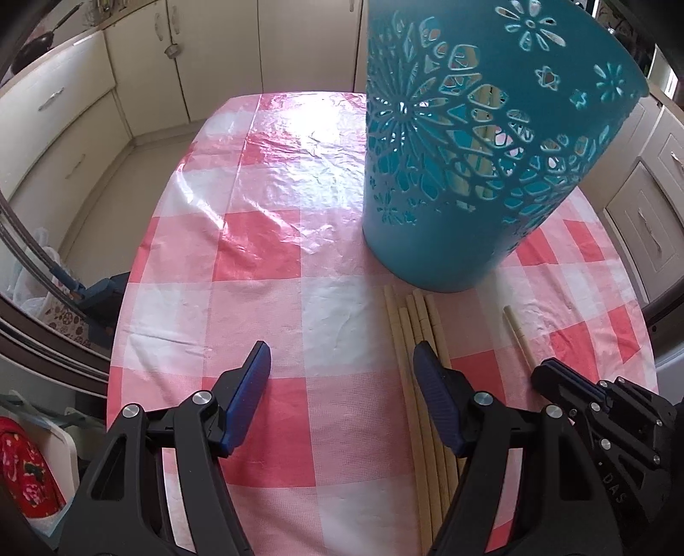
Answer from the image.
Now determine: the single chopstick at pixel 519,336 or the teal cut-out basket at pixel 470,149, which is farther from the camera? The single chopstick.
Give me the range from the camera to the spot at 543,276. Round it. 17 cm.
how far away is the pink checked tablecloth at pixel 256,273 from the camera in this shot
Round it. 15 cm.
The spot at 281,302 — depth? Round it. 14 cm.
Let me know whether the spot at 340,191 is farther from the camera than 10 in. No.
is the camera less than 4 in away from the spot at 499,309 No.
